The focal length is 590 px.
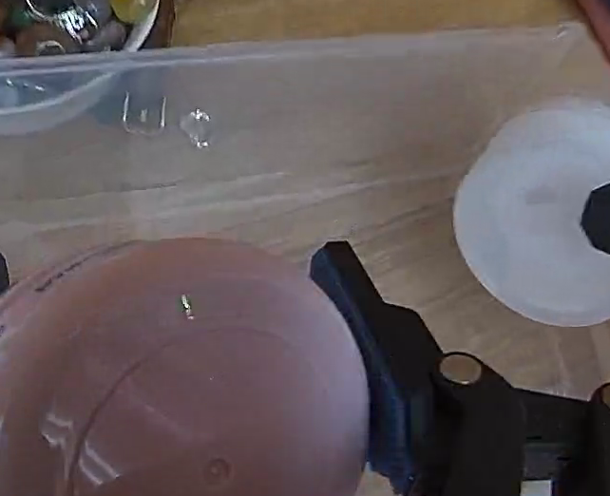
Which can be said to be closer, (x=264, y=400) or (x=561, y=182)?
(x=264, y=400)

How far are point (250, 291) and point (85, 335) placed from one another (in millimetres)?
24

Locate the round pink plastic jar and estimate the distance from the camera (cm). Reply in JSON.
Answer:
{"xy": [157, 442], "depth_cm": 7.4}

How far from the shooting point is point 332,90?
194 mm

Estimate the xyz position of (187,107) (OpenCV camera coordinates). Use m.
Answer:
(-0.038, -0.046, 0.186)

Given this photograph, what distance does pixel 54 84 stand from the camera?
150 millimetres

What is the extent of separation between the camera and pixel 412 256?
9.37 inches

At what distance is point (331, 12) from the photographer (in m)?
0.283

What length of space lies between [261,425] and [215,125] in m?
0.143

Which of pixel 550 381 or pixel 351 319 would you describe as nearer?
pixel 351 319

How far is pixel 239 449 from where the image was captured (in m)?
0.079

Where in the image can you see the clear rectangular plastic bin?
[352, 99]

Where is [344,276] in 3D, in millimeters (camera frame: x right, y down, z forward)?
(7, 6, 110)

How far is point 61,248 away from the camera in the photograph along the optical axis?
0.196 meters

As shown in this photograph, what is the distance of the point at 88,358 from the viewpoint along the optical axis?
0.228 feet

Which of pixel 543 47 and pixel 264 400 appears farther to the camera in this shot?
pixel 543 47

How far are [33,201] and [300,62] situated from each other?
11.0 cm

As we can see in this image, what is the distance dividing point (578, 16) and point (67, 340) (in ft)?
1.286

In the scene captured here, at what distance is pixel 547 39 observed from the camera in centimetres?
20.5
